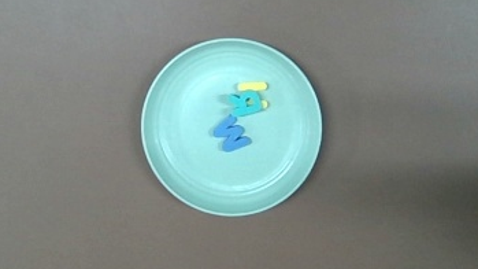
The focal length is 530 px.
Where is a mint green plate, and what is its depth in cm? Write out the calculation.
Pixel: (243, 181)
Edges: (141, 126), (321, 126)
Span in pixels = 321 - 141 = 180 px
Actual span ≈ 19.9 cm
Depth = focal length · actual span / span in pixels = 530 · 19.9 / 180 = 58.6 cm
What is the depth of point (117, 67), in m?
0.618
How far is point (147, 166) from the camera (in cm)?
63.0
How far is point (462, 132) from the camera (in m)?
0.587
